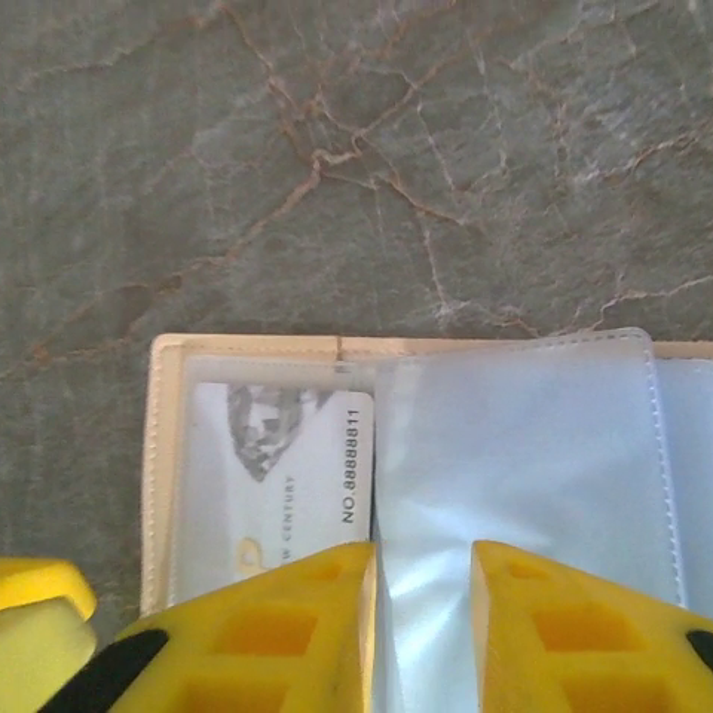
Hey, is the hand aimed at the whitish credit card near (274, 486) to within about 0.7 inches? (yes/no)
no
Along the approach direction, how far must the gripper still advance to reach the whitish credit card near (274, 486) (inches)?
1.5 inches
